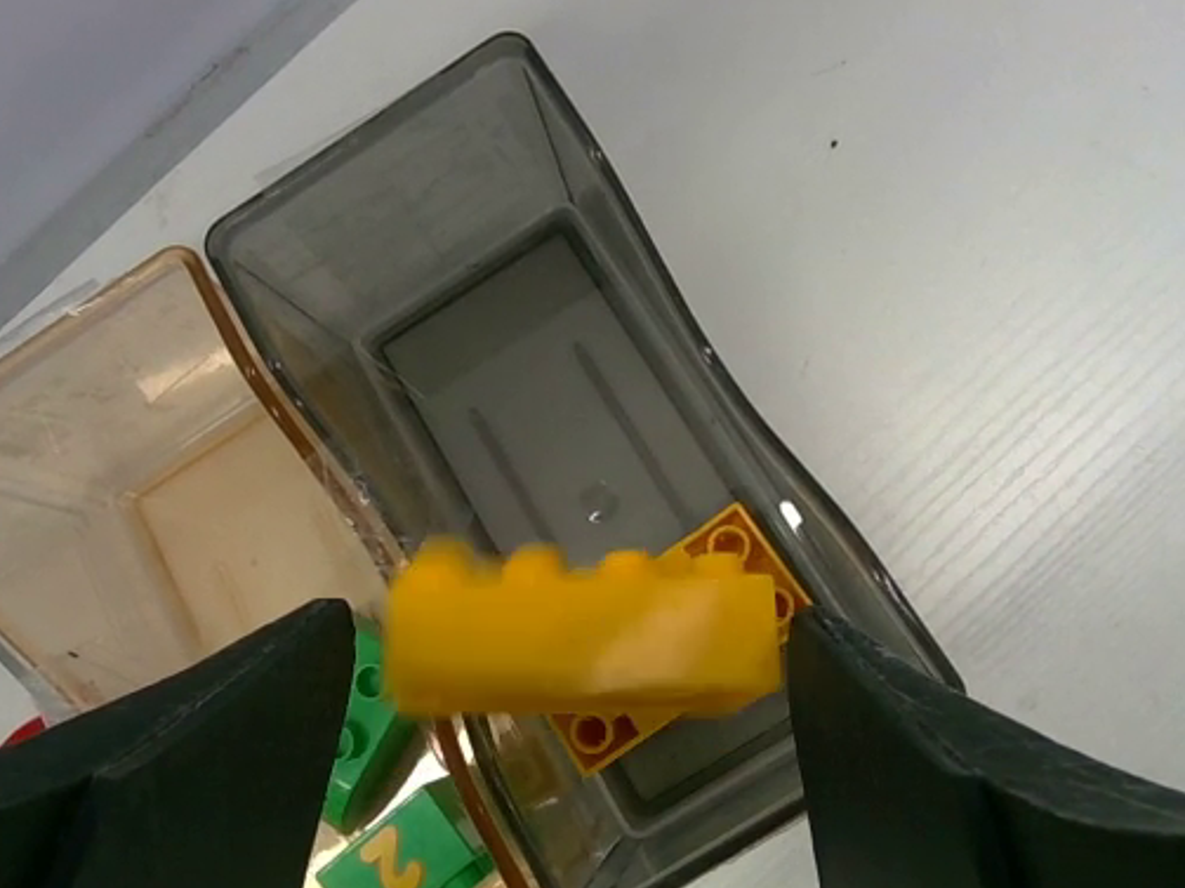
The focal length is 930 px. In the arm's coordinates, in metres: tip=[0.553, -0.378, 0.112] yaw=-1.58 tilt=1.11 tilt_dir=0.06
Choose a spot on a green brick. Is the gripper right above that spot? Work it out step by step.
Green brick: pixel (413, 863)
Going straight down, the gripper lands at: (562, 623)
Offset right in the picture ≈ -0.040 m
Offset up in the picture ≈ -0.044 m
Picture right, in the arm's axes = (cos(yaw), sin(yaw)) = (cos(-1.58), sin(-1.58)) = (-0.009, -1.000)
Picture up, in the arm's axes = (-sin(yaw), cos(yaw)) = (1.000, -0.009)
Move = offset right × picture right + offset up × picture up = -0.040 × (-0.009, -1.000) + (-0.044) × (1.000, -0.009) = (-0.044, 0.040) m
New position = tip + move = (0.553, -0.378) + (-0.044, 0.040) = (0.509, -0.338) m
Distance to move = √((-0.044)² + 0.040²) = 0.059 m
Lined up (within 0.02 m)? 0.059 ≥ 0.02, so no
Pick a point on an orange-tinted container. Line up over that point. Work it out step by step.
Orange-tinted container: pixel (111, 498)
Going straight down, the gripper lands at: (562, 623)
Offset right in the picture ≈ -0.132 m
Offset up in the picture ≈ 0.041 m
Picture right, in the arm's axes = (cos(yaw), sin(yaw)) = (cos(-1.58), sin(-1.58)) = (-0.009, -1.000)
Picture up, in the arm's axes = (-sin(yaw), cos(yaw)) = (1.000, -0.009)
Move = offset right × picture right + offset up × picture up = -0.132 × (-0.009, -1.000) + 0.041 × (1.000, -0.009) = (0.042, 0.132) m
New position = tip + move = (0.553, -0.378) + (0.042, 0.132) = (0.595, -0.246) m
Distance to move = √(0.042² + 0.132²) = 0.139 m
Lined up to begin with (within 0.02 m)? 0.139 ≥ 0.02, so no
